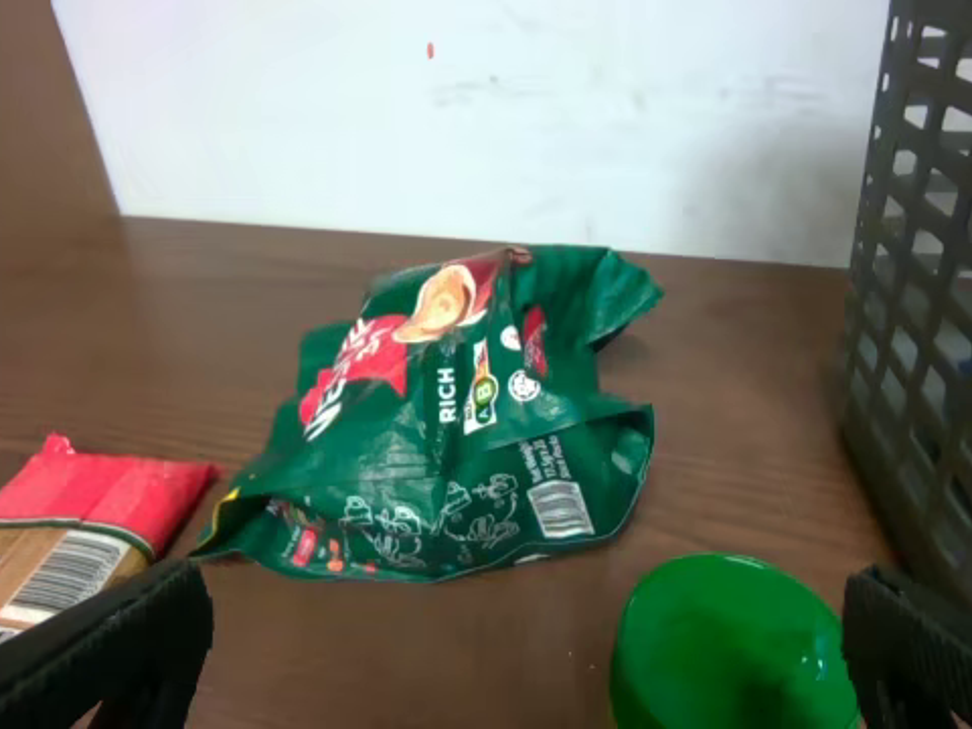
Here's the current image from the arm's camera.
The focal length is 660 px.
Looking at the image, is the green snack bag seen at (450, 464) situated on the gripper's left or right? left
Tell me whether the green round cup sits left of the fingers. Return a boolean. false
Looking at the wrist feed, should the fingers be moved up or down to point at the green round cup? down
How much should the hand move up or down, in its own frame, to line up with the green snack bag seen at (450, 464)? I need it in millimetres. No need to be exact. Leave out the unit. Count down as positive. 84
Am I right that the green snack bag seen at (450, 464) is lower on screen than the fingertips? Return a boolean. false
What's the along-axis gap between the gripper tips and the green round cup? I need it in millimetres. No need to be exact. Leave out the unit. 55
